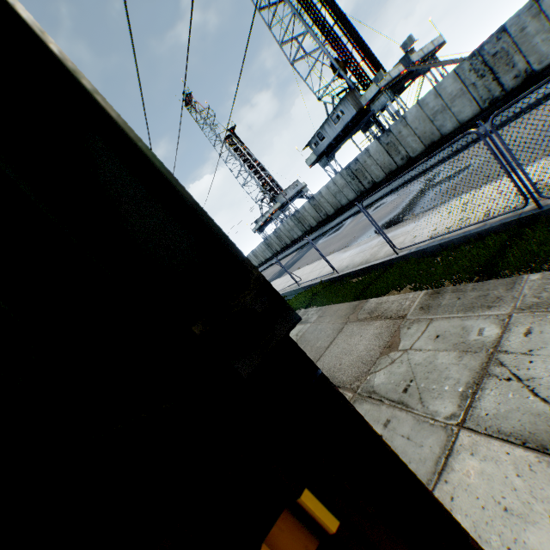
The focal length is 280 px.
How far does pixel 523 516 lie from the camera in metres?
2.38

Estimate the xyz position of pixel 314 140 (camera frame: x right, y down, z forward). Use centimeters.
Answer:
(426, -1434, 2931)

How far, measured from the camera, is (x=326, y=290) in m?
11.6

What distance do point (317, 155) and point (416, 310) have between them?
1113 inches

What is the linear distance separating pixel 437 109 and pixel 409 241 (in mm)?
13407

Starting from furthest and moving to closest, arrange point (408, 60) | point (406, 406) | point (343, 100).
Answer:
1. point (408, 60)
2. point (343, 100)
3. point (406, 406)

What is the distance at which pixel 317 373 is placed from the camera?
0.87 metres

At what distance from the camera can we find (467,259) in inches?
239

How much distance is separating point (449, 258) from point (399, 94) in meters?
32.3

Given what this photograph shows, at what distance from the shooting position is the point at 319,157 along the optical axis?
30.5 m

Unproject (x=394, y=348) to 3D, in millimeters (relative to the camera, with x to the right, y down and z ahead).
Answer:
(2337, 1442, 5398)

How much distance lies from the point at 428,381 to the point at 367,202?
20.8m

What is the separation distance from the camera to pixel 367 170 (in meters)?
23.4

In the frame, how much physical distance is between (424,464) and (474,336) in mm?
2090

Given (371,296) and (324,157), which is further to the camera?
(324,157)

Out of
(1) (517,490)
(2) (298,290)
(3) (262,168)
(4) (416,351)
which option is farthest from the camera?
(3) (262,168)

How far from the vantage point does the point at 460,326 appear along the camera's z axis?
4625 mm

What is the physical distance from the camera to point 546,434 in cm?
271

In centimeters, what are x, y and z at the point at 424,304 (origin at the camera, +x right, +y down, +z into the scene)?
(318, 63, 583)

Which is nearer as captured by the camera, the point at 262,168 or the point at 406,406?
the point at 406,406

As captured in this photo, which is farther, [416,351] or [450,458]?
[416,351]

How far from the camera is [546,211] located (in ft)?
18.1

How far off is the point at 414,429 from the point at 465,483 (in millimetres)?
885
